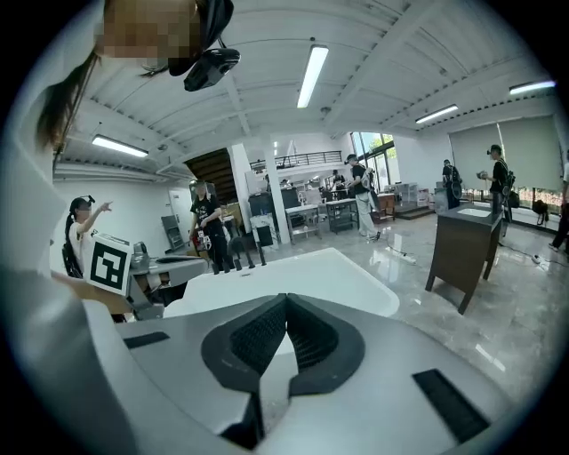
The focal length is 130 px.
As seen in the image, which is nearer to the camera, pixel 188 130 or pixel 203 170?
pixel 188 130

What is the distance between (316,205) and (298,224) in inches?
32.12

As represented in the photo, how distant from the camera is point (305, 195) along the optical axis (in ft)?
12.340

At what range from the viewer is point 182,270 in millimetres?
177

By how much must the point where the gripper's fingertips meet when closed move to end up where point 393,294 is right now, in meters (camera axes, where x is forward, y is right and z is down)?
(0.348, 0.465, 0.230)

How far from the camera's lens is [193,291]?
37.21 inches

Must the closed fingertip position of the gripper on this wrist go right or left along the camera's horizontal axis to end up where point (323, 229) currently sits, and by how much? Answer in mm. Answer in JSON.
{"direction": "right", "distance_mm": 1027}

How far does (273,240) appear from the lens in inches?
111.57

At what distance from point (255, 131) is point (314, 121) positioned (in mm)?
1495

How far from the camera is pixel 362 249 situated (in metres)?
2.169

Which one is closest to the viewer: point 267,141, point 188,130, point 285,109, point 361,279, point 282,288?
point 361,279

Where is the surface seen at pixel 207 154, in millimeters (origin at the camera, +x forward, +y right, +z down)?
(3175, -2230, -2105)

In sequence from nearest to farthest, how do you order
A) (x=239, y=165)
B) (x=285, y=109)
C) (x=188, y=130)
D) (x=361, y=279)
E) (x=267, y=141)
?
(x=361, y=279) → (x=188, y=130) → (x=285, y=109) → (x=267, y=141) → (x=239, y=165)

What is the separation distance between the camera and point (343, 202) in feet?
10.151

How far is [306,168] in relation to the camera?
5.384 m

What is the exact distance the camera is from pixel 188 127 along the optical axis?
1.748m

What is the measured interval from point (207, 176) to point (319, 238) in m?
3.799

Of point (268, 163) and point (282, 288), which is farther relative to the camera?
point (268, 163)

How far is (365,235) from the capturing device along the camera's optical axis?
2.780m

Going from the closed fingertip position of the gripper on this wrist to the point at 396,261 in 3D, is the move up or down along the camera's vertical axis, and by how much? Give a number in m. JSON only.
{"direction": "down", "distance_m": 0.403}

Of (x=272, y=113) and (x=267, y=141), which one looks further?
(x=267, y=141)

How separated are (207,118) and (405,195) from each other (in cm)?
656.0

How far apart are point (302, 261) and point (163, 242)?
448.2 cm

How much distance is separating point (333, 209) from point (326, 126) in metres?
2.177

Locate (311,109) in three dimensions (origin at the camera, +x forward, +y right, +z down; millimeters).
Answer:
(2348, 540, -2612)

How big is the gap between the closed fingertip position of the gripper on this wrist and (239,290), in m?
1.045

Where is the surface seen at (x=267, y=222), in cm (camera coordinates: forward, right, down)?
(275.4, -40.9, -13.0)
